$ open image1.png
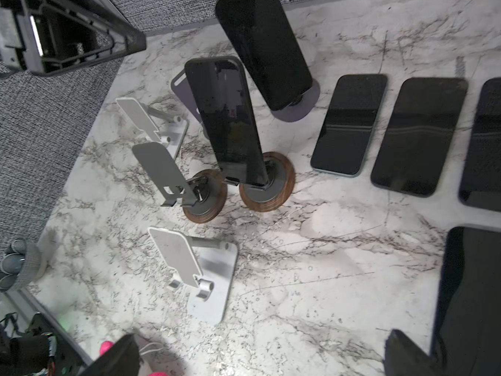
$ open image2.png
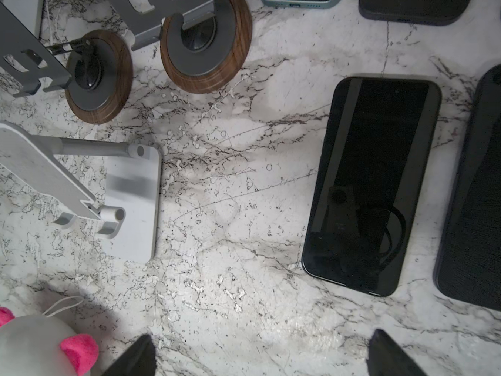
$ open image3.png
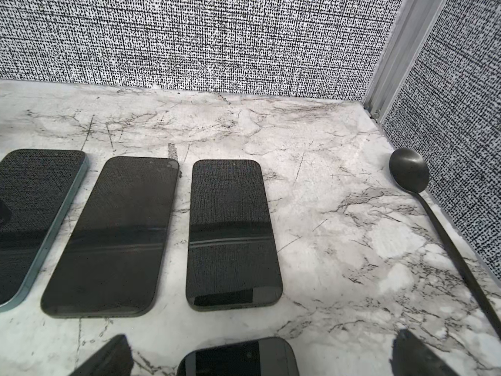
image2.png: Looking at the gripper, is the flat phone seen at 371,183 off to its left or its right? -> Right.
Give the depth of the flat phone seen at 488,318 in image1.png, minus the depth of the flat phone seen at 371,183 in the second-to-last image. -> 1.8 in.
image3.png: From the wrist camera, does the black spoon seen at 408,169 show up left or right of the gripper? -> Right.
